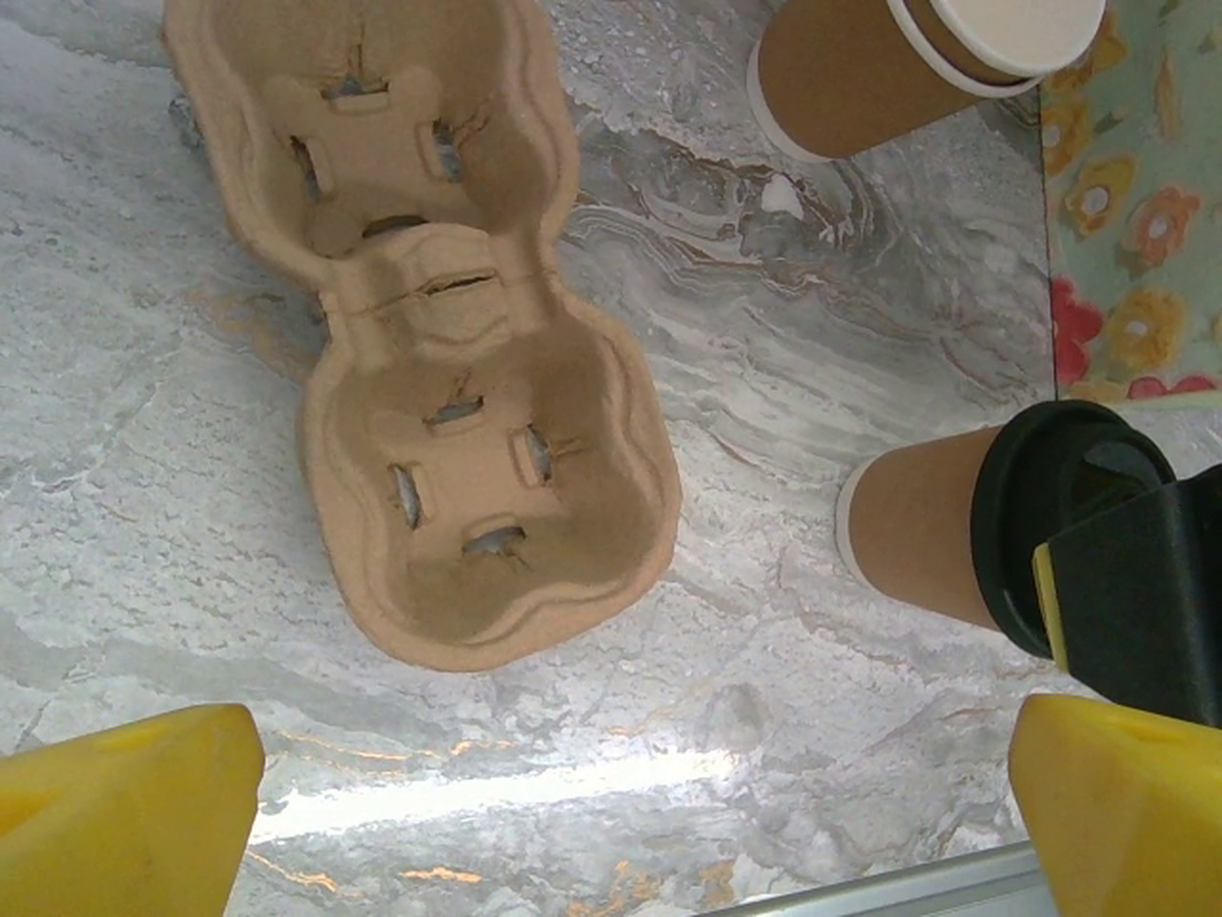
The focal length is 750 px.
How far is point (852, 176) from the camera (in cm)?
33.7
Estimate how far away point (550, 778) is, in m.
0.267
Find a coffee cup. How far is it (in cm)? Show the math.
Pixel: (917, 545)
Opposite edges: (923, 606), (1064, 402)
Size in pixels = √((1064 - 923)² + (606 - 402)²) = 248 px
Physical size ≈ 8.6 cm
Depth = focal length × physical size / size in pixels = 750 × 8.6 / 248 = 26.0 cm
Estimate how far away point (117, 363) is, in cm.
21.9
